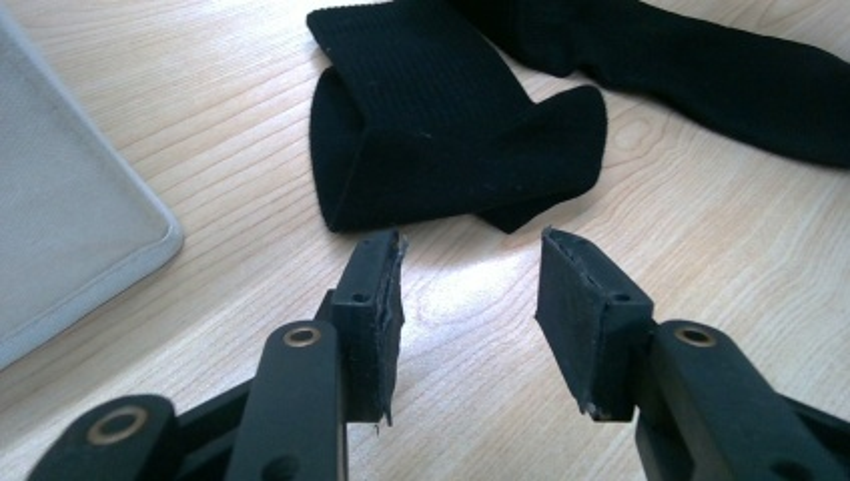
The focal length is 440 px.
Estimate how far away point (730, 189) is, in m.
0.18
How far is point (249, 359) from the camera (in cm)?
13.4
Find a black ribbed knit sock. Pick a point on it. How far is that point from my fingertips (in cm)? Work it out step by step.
Where the fingertips would meet: at (462, 269), depth ≈ 11.4 cm
Black ribbed knit sock: at (438, 145), depth ≈ 15.2 cm
Forward = object depth - fingertip depth = 15.2 - 11.4 = 3.8 cm
Right of the fingertips ≈ -0.5 cm
Down from the fingertips ≈ -4.1 cm
Distance = √(forward² + right² + down²) = √(3.8² + (-0.5)² + (-4.1)²) = 5.6 cm
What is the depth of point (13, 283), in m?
0.11
